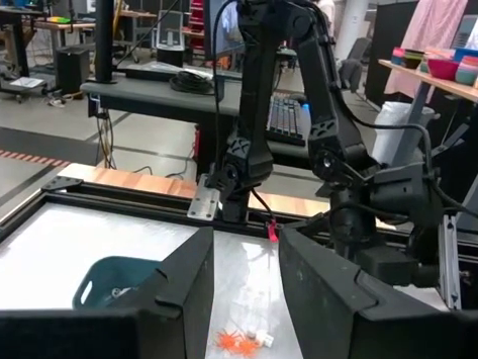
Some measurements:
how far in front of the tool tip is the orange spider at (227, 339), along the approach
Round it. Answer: around 23 centimeters
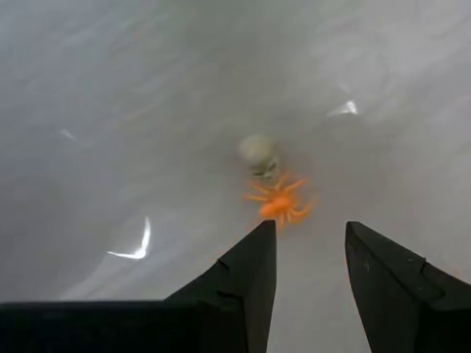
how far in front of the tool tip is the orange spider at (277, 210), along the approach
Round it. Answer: around 3 centimeters
